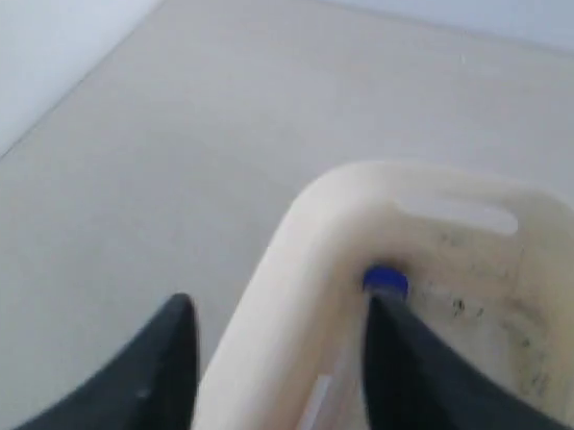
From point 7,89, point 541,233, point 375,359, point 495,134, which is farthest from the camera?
point 7,89

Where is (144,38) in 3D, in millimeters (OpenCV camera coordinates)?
(-205, -254, 728)

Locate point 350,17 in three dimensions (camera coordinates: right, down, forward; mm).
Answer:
(76, -238, 610)

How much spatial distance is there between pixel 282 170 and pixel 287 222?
0.674ft

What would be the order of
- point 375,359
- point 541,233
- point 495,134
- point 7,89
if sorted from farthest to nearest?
1. point 7,89
2. point 495,134
3. point 541,233
4. point 375,359

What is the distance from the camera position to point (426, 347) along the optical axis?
9.3cm

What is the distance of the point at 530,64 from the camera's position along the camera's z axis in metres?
0.487

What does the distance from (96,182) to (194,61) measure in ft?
0.662

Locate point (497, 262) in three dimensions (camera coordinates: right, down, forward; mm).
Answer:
(140, 32, 346)

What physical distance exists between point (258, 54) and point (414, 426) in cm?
58.5

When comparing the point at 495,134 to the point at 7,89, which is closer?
the point at 495,134

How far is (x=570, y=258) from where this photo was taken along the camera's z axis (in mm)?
284

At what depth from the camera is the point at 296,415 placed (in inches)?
14.97

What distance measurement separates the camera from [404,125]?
19.51 inches

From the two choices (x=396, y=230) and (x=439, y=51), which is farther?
(x=439, y=51)

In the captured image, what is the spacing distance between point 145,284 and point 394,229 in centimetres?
25.0

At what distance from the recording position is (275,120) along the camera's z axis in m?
0.555

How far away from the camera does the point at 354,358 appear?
39.5 cm

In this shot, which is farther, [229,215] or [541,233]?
[229,215]

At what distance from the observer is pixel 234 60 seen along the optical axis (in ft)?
2.083

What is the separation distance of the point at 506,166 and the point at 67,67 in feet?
1.832

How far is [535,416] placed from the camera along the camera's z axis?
0.237 feet

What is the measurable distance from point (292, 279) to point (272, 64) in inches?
13.94
